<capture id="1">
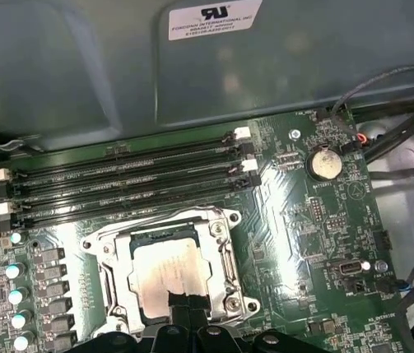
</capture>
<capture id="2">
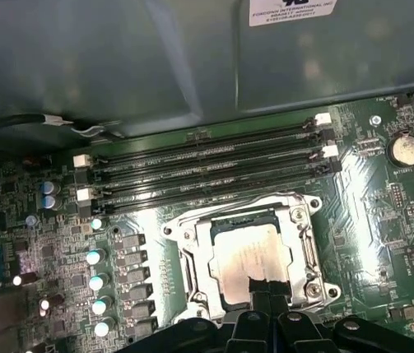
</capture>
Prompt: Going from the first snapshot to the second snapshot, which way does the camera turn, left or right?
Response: left

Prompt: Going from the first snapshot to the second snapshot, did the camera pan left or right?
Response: left

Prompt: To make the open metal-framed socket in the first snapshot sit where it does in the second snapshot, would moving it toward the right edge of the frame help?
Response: yes

